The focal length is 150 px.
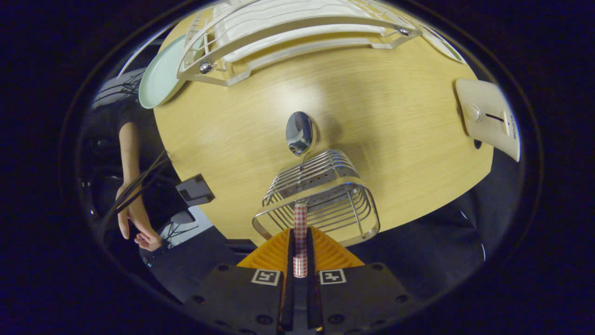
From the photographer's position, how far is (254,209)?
0.807 ft

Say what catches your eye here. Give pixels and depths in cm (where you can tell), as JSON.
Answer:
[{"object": "small black box", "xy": [195, 188], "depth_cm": 22.3}, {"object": "wooden table", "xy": [381, 121]}, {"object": "white dish rack", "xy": [288, 35]}, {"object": "wire basket", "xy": [320, 195]}, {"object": "spoon", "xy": [300, 132]}, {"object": "pale green plate", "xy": [160, 77]}]

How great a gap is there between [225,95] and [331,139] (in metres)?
0.165

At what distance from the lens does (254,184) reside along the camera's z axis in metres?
0.224

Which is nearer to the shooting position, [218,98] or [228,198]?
[218,98]

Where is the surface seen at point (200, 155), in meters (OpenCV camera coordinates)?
(-0.167, -0.031, 0.205)

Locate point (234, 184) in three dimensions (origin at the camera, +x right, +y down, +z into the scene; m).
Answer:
(-0.110, 0.025, 0.226)

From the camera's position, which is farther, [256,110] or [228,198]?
[228,198]

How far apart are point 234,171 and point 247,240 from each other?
0.641 ft

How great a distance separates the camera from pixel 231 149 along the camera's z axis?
0.200 meters

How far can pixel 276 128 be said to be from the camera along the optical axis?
0.186 metres

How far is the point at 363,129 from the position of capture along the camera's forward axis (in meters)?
0.180

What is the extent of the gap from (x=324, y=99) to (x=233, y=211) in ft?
0.862

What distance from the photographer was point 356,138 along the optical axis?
0.186m

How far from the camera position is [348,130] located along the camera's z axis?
18.2cm

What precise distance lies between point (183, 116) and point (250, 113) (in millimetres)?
129

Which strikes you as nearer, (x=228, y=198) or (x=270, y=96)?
(x=270, y=96)

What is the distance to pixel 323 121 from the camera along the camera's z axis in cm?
17.8
